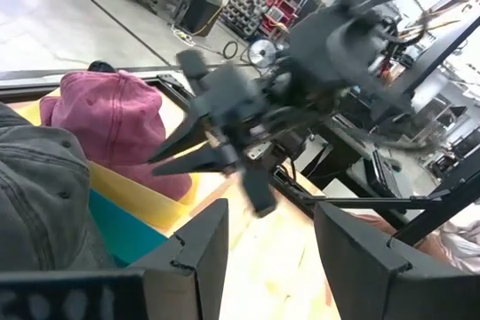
The alignment correction needed for the teal bin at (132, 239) in the tool frame is 152 millimeters left and 148 millimeters down.
Only counting the approach direction, the teal bin is forward of the fingertip plane by 194 millimeters.
In this image, the hat at (106, 108) sits on the gripper's left.
